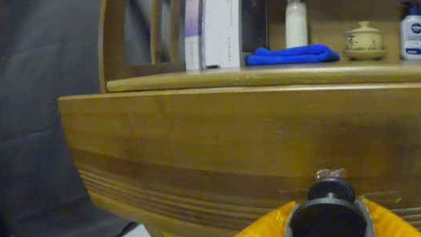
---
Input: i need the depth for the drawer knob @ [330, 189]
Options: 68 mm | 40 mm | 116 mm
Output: 116 mm
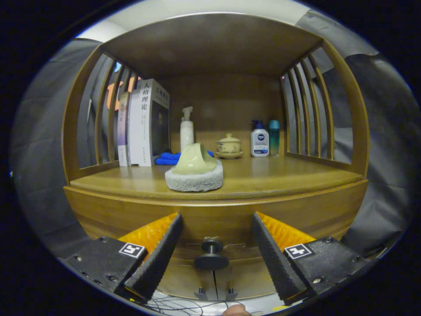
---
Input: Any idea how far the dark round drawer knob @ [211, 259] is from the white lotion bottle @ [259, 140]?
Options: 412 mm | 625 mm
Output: 412 mm
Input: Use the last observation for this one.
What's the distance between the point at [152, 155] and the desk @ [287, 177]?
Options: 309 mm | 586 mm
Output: 309 mm
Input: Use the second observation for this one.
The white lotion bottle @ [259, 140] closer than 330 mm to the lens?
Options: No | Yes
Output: No
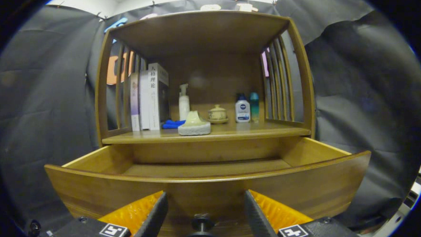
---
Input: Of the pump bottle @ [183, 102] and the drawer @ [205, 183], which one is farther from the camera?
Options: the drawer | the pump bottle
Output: the pump bottle
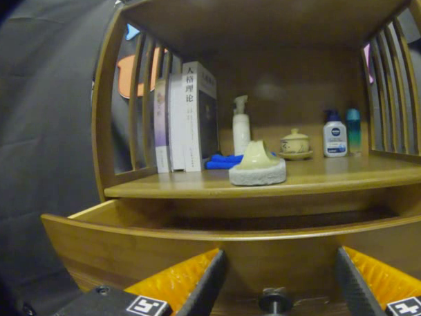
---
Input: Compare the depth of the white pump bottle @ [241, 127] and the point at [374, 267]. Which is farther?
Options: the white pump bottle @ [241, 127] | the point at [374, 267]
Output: the white pump bottle @ [241, 127]
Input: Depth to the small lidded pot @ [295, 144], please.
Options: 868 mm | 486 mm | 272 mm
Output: 486 mm
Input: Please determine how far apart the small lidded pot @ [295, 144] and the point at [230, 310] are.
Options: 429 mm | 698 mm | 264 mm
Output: 429 mm
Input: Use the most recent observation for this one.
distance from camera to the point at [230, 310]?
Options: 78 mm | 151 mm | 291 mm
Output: 151 mm
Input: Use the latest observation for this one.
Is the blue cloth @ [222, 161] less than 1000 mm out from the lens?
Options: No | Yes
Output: Yes
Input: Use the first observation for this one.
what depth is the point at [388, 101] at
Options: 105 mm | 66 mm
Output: 105 mm
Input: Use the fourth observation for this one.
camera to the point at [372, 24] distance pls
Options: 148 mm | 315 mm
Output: 315 mm
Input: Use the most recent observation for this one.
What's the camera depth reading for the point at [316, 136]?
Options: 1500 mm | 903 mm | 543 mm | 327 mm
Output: 543 mm
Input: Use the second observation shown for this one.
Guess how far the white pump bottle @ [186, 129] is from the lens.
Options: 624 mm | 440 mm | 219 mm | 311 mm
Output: 440 mm
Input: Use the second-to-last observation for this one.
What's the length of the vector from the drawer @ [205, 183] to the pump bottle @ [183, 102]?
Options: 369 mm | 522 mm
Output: 522 mm
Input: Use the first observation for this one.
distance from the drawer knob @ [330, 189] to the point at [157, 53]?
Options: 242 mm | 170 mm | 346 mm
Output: 346 mm
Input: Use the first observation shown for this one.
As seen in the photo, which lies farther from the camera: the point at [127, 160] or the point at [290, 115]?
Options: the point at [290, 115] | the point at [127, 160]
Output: the point at [127, 160]
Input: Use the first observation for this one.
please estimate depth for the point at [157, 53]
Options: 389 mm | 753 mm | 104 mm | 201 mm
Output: 389 mm
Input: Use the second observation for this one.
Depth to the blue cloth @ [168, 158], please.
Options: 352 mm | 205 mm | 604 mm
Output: 352 mm
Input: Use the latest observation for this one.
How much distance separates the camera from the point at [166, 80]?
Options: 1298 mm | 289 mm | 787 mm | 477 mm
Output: 477 mm
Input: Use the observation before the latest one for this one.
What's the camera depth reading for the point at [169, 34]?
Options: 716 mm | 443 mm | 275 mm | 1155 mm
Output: 443 mm
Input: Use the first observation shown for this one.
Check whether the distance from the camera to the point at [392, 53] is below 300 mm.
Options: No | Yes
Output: No
